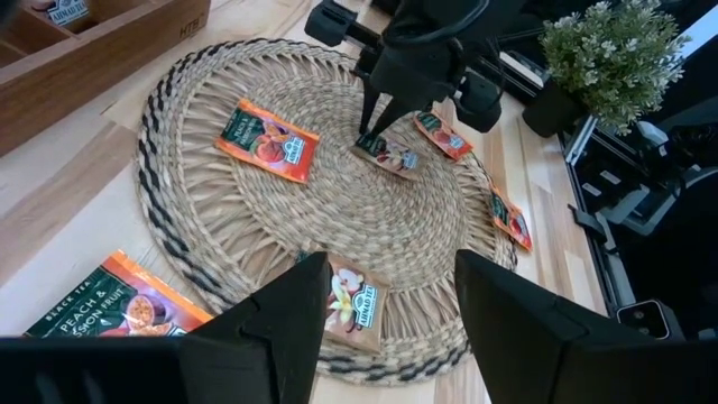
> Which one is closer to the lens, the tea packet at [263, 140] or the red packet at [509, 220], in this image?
The tea packet.
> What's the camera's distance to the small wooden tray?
Roughly 22.1 cm.
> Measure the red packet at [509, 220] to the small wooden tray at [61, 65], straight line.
Roughly 41.9 cm.
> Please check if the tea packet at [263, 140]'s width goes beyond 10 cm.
No.
